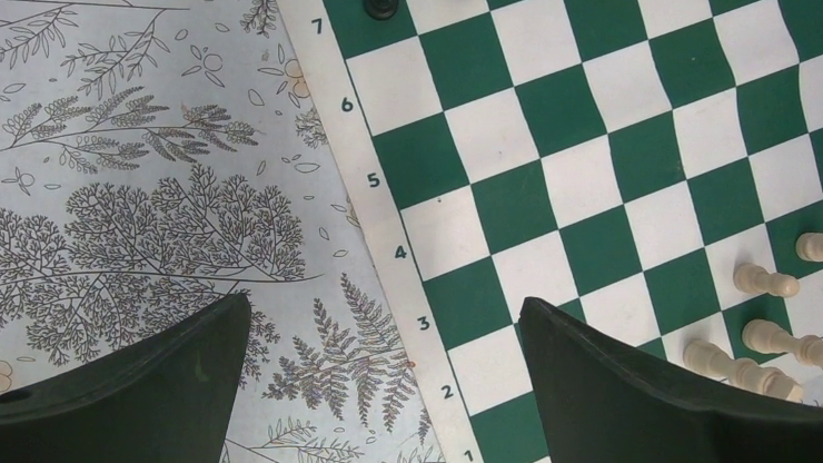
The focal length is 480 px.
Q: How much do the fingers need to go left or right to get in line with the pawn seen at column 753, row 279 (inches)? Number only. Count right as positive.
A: 7.4
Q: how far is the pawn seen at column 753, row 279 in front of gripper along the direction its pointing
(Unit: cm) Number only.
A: 6.4
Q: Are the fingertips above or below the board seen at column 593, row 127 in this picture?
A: below
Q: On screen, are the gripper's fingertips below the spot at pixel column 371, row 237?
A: yes
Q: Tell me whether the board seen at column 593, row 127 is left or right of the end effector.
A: right
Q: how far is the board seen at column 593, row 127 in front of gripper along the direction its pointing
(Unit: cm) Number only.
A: 11.7
